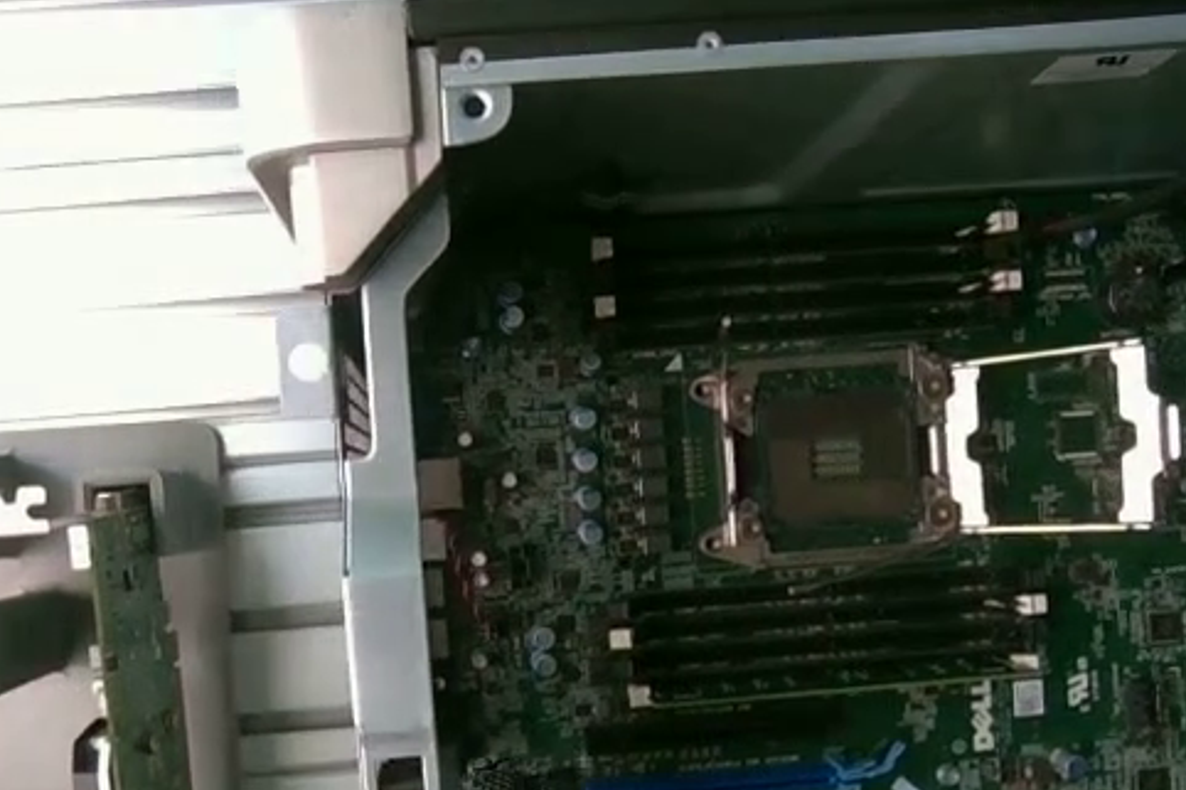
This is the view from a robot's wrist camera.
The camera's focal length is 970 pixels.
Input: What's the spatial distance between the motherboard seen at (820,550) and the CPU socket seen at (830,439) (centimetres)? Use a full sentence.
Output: The real-world distance between the motherboard seen at (820,550) and the CPU socket seen at (830,439) is approximately 4.1 centimetres.
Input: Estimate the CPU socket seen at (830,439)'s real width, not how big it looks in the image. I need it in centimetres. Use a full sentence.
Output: The width across the CPU socket seen at (830,439) works out to 8.1 centimetres.
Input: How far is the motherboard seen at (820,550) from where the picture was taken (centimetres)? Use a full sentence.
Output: Relative to the camera, the motherboard seen at (820,550) sits at a depth of 35.4 centimetres.
